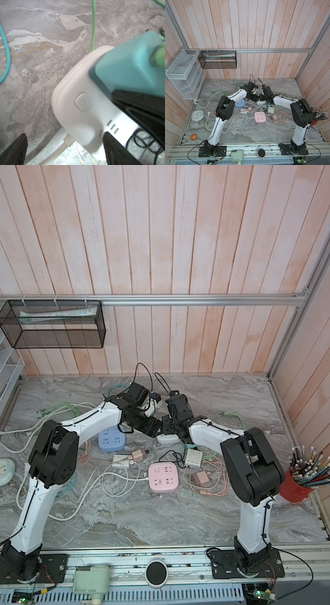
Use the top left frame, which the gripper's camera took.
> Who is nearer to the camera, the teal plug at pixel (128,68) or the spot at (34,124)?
The teal plug at pixel (128,68) sits closer.
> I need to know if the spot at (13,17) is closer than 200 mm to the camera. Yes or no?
Yes.
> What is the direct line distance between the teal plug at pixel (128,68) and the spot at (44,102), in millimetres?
About 92 mm apart.
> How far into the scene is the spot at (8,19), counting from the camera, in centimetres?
About 9.4 cm from the camera.
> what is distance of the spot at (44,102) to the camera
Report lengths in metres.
Estimated at 0.107 m.
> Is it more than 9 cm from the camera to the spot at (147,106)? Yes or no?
No.
